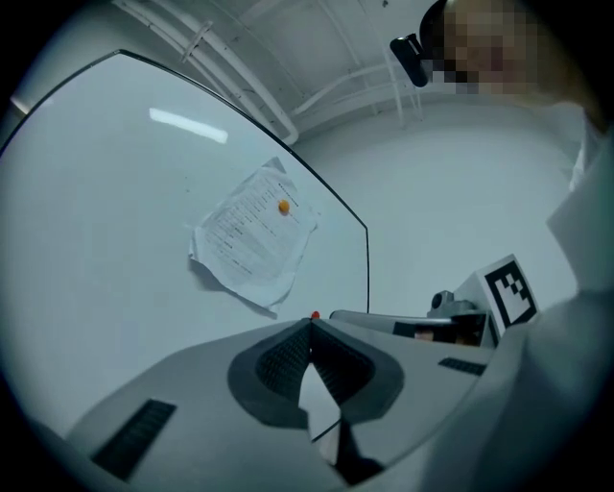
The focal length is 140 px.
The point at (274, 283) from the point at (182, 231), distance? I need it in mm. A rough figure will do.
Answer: ~185 mm
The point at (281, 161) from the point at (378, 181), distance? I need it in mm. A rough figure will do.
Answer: ~1057 mm
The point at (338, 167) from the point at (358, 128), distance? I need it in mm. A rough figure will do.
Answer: ~729 mm
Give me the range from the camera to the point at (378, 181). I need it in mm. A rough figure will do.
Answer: ~1104 mm
